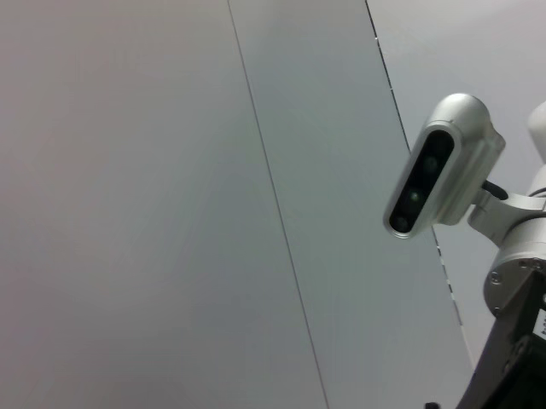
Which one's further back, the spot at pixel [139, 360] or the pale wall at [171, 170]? the pale wall at [171, 170]
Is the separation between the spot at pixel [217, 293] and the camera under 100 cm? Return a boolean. true
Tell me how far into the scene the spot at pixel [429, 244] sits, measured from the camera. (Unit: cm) 94 cm
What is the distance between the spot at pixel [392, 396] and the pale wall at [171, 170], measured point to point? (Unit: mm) 453 mm
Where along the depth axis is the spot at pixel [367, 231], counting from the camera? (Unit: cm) 82 cm
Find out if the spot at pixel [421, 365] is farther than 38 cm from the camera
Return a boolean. true
